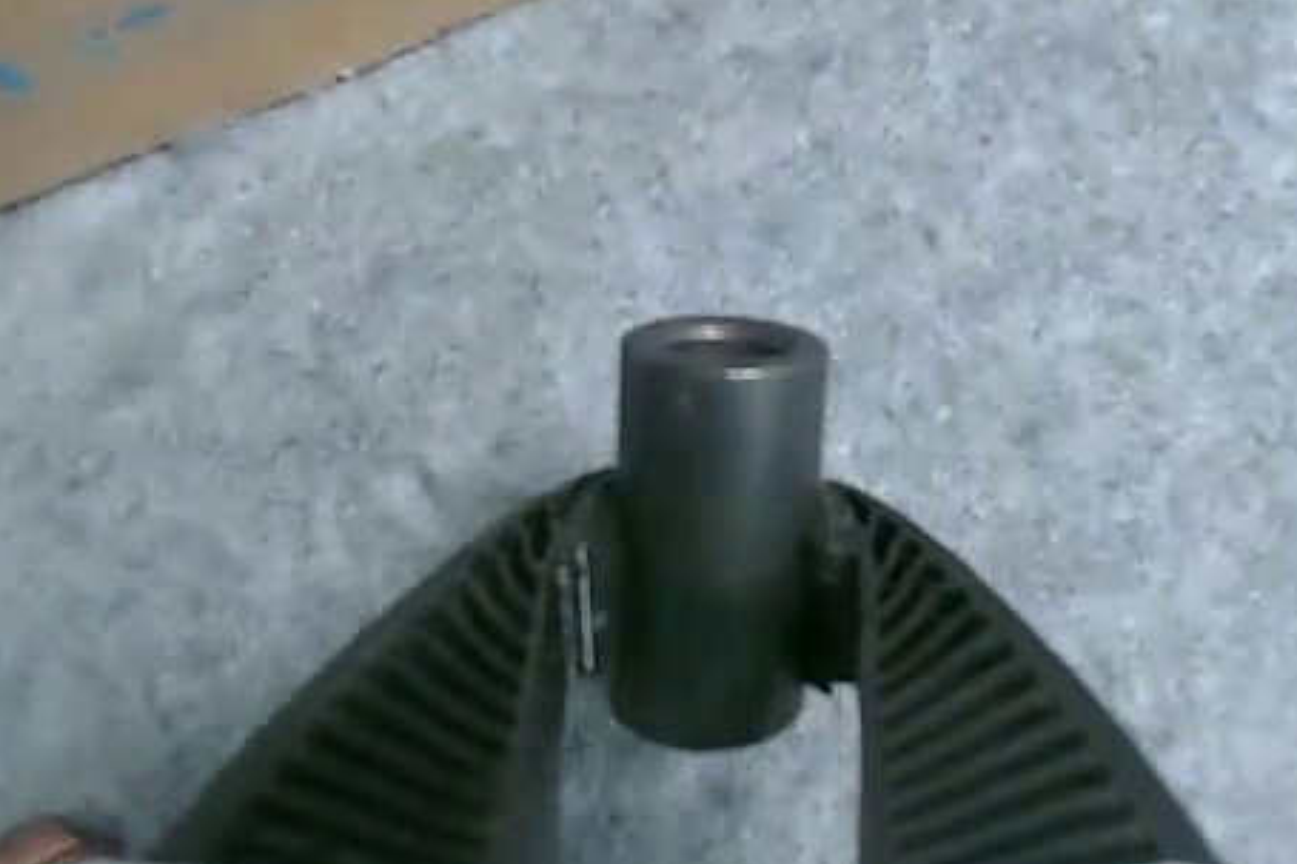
the dark sleeve major axis length - 4cm
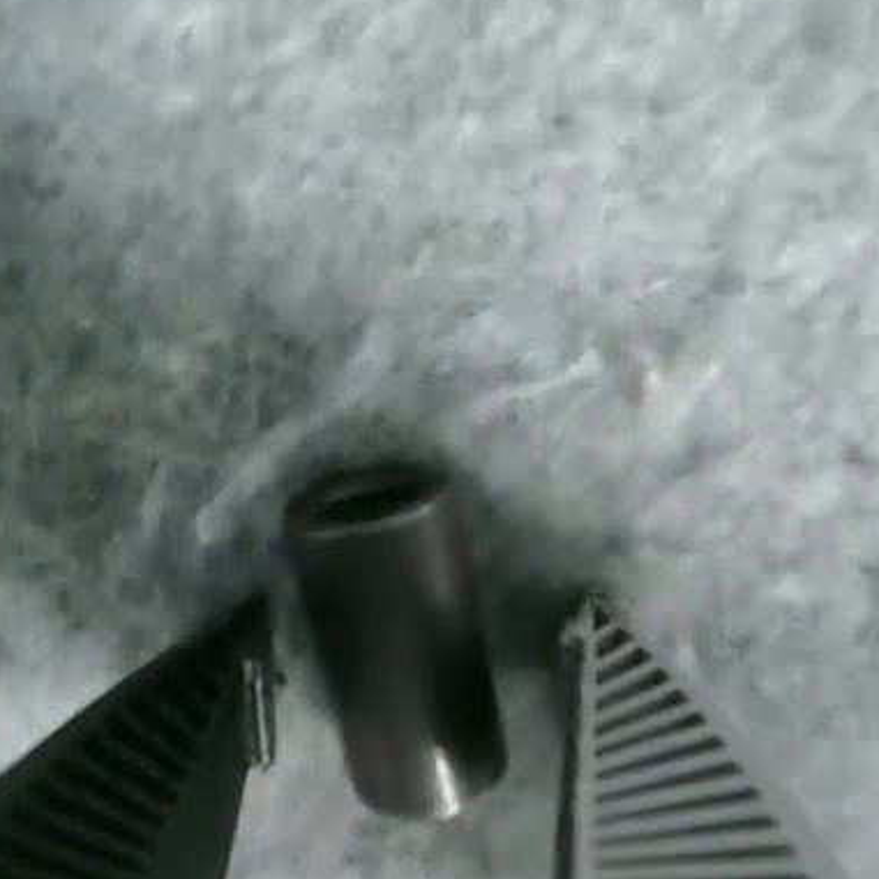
the black sleeve major axis length - 4cm
